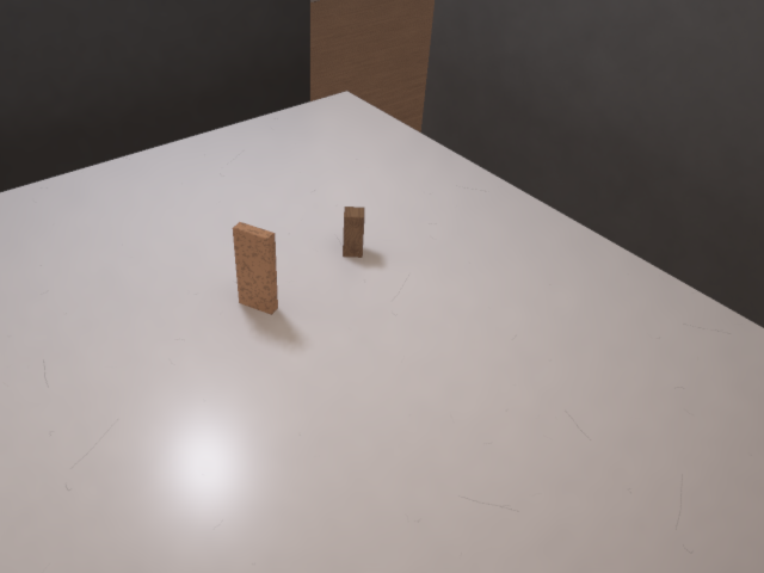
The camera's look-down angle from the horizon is 39°.
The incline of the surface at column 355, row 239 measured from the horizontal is 90°.
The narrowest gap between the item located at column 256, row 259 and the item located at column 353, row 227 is 12.4 cm.
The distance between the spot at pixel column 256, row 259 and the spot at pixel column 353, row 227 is 15.2 cm.
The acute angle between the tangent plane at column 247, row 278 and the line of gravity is 0°.
